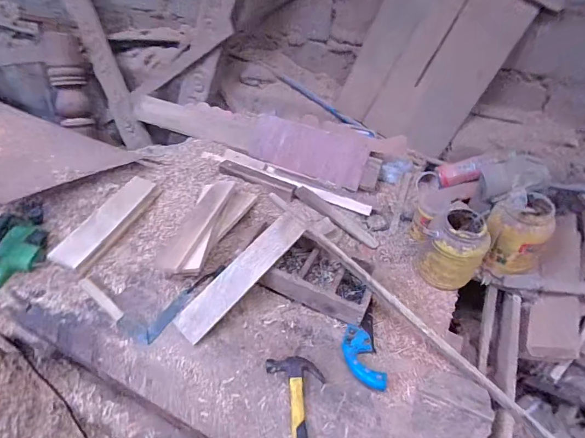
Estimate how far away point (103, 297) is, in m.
0.96
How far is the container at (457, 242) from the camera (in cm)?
101.5
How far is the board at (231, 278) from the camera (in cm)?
92.2
